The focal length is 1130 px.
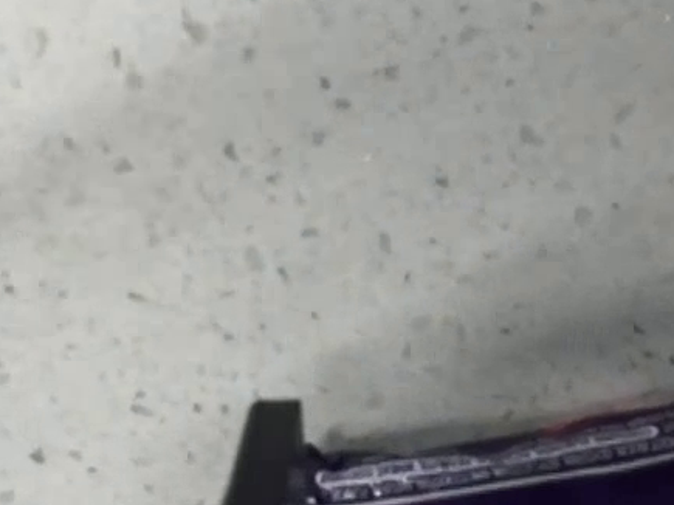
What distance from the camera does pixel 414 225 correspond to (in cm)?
19.1

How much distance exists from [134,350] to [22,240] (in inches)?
1.04

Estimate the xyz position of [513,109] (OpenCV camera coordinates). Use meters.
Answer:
(0.029, -0.023, 0.183)

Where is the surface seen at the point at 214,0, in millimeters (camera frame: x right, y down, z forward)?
(-19, -39, 179)

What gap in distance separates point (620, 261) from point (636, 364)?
0.020m

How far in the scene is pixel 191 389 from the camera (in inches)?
7.96

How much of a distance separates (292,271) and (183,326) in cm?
2.2

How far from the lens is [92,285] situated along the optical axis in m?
0.195

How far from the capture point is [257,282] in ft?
0.639

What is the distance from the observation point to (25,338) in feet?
0.653

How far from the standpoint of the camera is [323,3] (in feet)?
0.586

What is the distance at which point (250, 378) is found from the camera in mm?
201

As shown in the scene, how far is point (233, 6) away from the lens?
0.587 feet

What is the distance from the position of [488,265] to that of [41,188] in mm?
76

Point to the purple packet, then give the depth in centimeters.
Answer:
(634, 501), 18.7 centimeters

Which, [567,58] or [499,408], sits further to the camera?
[499,408]
